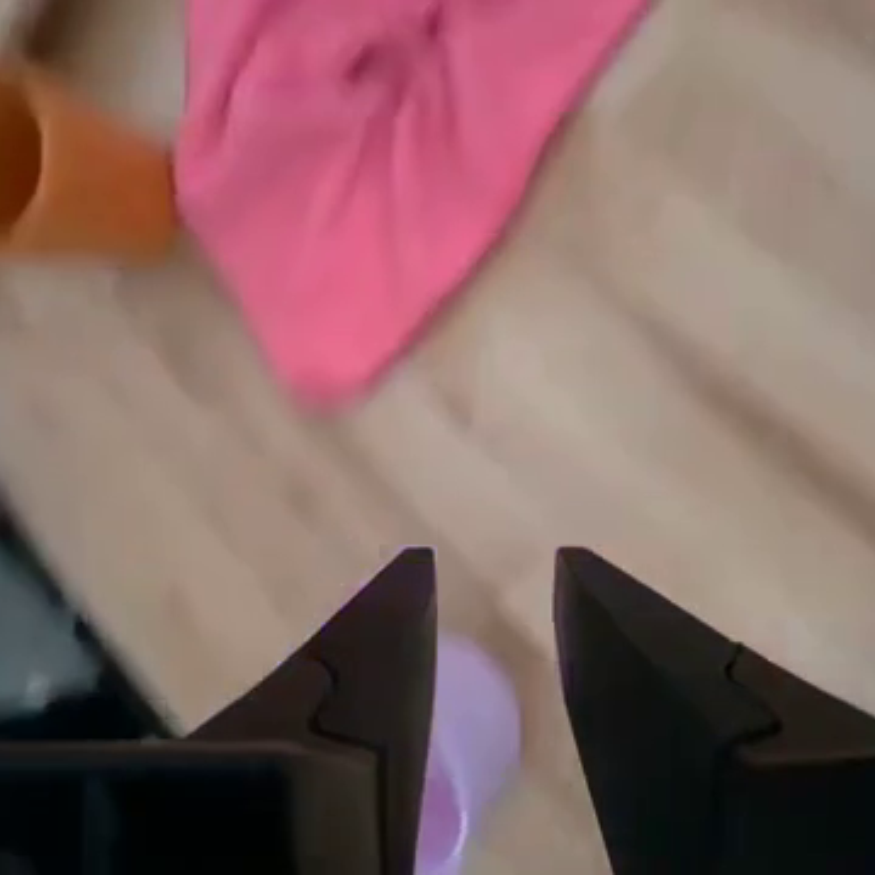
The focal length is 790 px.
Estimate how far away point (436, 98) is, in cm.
34.3
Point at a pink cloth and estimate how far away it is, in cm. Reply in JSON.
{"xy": [375, 110], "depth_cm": 35.2}
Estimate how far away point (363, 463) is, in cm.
38.3
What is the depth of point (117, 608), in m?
0.449
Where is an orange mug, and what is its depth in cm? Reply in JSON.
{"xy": [18, 171], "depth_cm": 39.1}
